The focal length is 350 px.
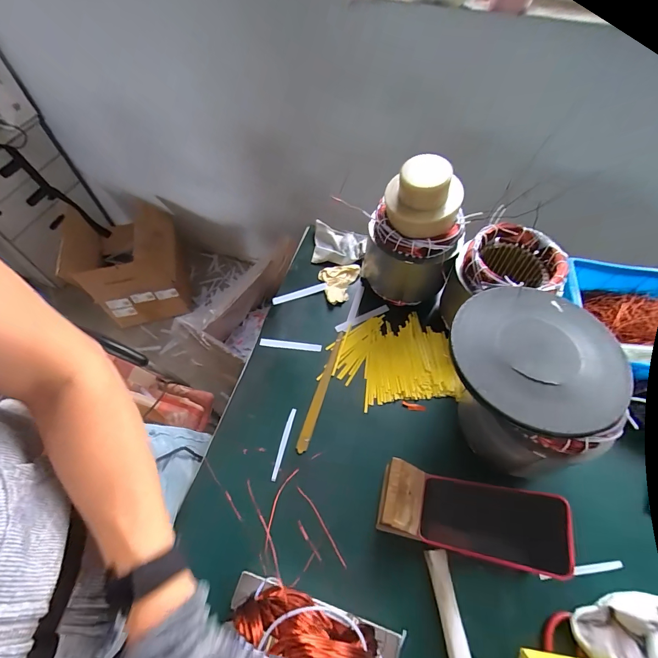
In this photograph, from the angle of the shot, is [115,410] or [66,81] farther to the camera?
[66,81]

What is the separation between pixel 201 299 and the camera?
4.913 feet

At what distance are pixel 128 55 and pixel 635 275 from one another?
4.916 ft

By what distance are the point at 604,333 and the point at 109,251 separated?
157.2 cm

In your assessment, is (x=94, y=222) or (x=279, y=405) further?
(x=94, y=222)

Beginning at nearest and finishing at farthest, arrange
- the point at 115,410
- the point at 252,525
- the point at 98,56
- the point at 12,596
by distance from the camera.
1. the point at 12,596
2. the point at 115,410
3. the point at 252,525
4. the point at 98,56

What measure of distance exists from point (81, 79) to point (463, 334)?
1517mm

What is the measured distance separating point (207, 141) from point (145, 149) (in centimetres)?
24.5

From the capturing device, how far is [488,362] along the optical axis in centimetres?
40.5

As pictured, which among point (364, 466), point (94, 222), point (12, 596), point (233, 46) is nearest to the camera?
point (12, 596)

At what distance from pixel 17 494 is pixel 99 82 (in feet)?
4.797

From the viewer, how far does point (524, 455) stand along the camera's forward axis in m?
0.418

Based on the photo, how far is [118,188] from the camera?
141.0 centimetres

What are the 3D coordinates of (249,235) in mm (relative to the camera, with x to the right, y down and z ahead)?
(-333, -392, 1476)

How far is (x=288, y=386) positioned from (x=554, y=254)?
0.455 m

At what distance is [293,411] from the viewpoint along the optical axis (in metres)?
0.561

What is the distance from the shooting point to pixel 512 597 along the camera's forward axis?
1.410 feet

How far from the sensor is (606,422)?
1.194ft

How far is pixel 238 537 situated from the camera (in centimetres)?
44.9

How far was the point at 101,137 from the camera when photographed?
4.307 ft

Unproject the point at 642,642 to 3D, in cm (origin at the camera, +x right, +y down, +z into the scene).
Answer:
(35.6, 35.5, 39.9)

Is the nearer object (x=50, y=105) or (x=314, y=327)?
(x=314, y=327)

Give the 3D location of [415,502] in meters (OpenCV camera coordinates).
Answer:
(0.113, 0.226, 0.459)
